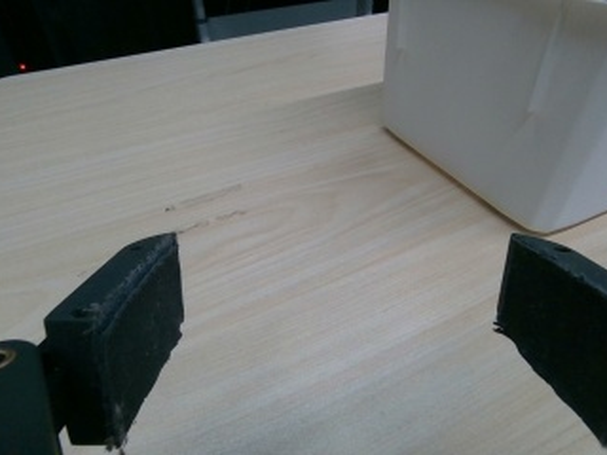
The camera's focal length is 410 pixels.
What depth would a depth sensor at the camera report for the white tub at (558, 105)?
8.0 inches
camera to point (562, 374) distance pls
3.2 inches
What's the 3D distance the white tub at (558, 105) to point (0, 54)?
45.9 inches
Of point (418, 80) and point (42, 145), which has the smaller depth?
Point (418, 80)
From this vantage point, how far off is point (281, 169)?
11.8 inches
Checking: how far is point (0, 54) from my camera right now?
37.4 inches
